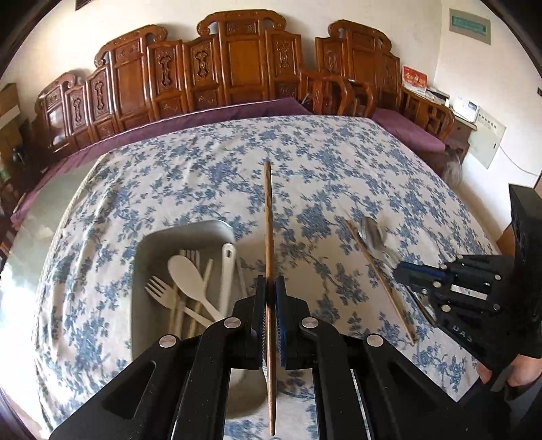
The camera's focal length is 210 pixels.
How distant is pixel (418,319) from the fork @ (159,292)?
1. 33cm 2. 16cm
Answer:
1.
Is pixel (418,319) more distant from the camera than 48cm?
1. No 2. Yes
Answer:
1.
Tell me: pixel (340,82) or pixel (213,291), which is nearer the camera?
1. pixel (213,291) 2. pixel (340,82)
Answer:
1.
Pick the nearer of the fork @ (159,292) and pixel (95,214).
1. pixel (95,214) 2. the fork @ (159,292)
Answer:
2.
Between pixel (412,133) and pixel (349,308), what's closest to the camera?
1. pixel (412,133) 2. pixel (349,308)
Answer:
2.
Roughly how far is pixel (213,291) from the grey box @ (148,244) in the actual scene?
1. 10cm 2. 16cm
Answer:
1.
In this picture, how far from the camera is the grey box @ (148,244)?
1. 9cm 2. 14cm 3. 22cm 4. 36cm
Answer:
3.
